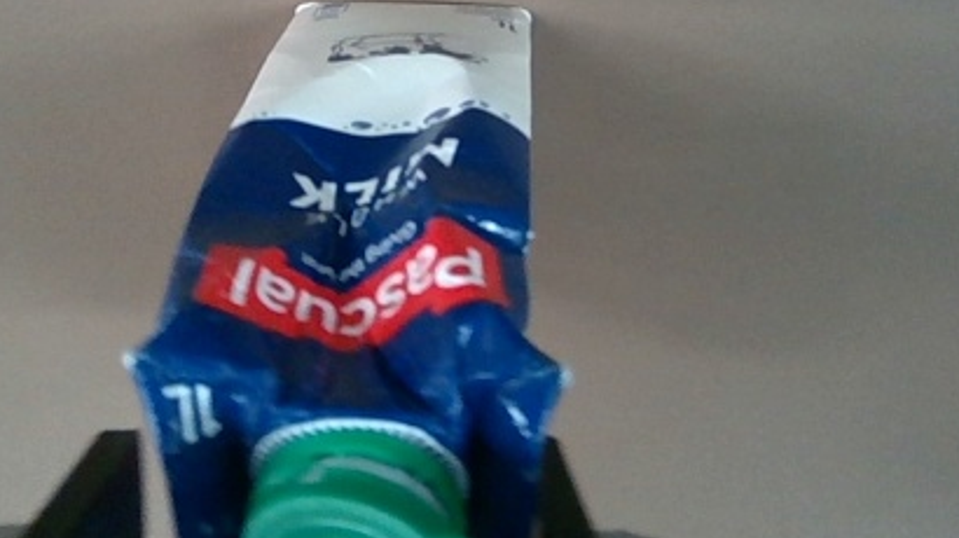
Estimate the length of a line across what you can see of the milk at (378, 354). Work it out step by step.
Physical size ~ 5.6 cm
Opposite edges: (134, 354), (543, 354)
Apparent size = 543 - 134 = 409 px
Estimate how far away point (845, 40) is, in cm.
27.9
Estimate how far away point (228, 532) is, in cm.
12.7
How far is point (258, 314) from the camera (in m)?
0.134
